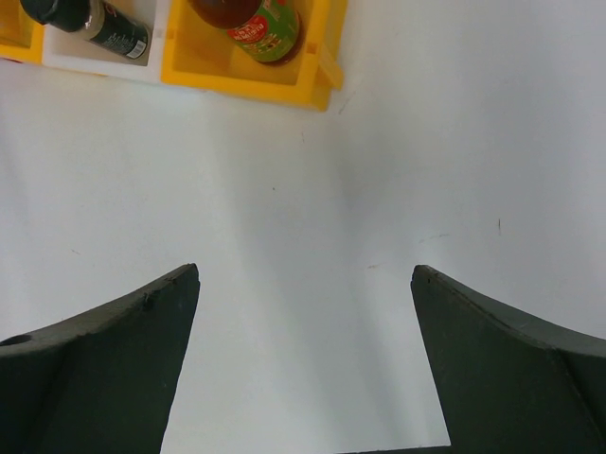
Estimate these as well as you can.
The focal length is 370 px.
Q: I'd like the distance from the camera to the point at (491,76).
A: approximately 0.276 m
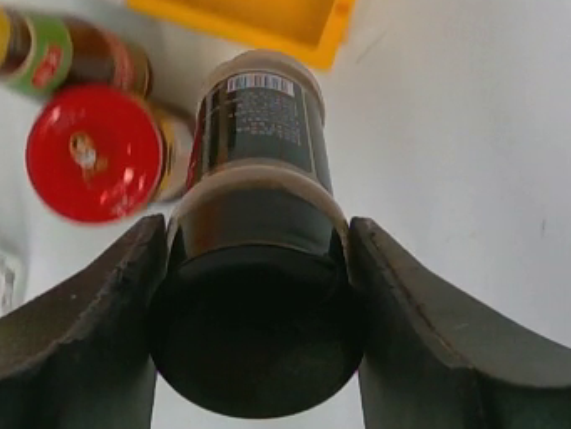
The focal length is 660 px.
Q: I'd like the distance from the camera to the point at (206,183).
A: approximately 0.136 m
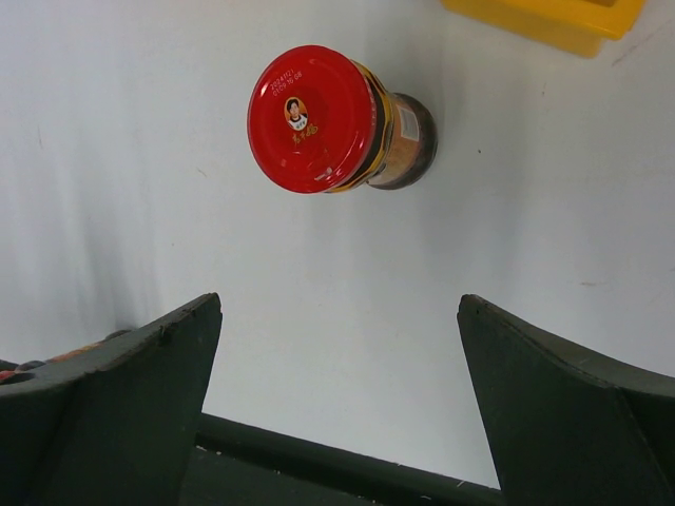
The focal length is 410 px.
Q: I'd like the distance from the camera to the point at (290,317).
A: approximately 0.373 m
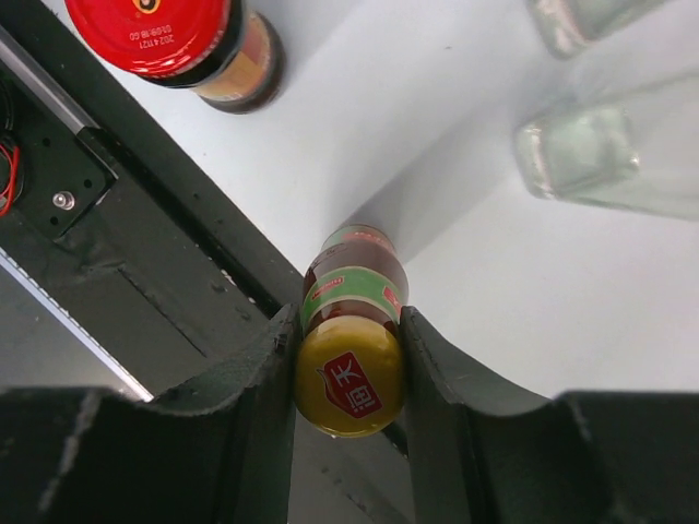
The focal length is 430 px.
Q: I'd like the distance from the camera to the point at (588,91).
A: approximately 0.286 m
